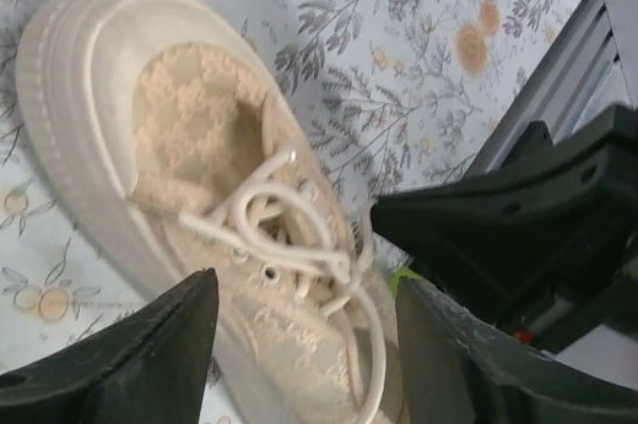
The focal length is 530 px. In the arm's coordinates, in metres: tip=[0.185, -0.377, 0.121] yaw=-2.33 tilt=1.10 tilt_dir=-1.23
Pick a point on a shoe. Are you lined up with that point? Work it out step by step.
Shoe: at (172, 147)
Spot straight below the gripper: (142, 274)
Gap right in the image ≈ -0.006 m (measured in the arm's xy plane; from this camera angle, the point appears right of the landing spot)
Gap up in the image ≈ 0.049 m
Image right, in the arm's axes = (cos(yaw), sin(yaw)) = (cos(-2.33), sin(-2.33)) = (-0.688, -0.725)
Image up, in the arm's axes = (-sin(yaw), cos(yaw)) = (0.725, -0.688)
Move = gap right × image right + gap up × image up = -0.006 × (-0.688, -0.725) + 0.049 × (0.725, -0.688) = (0.040, -0.029) m
Goal = tip + move = (0.185, -0.377) + (0.040, -0.029) = (0.225, -0.406) m
Distance to move = √(0.040² + (-0.029)²) = 0.049 m
Lined up (within 0.02 m)? 0.049 ≥ 0.02, so no
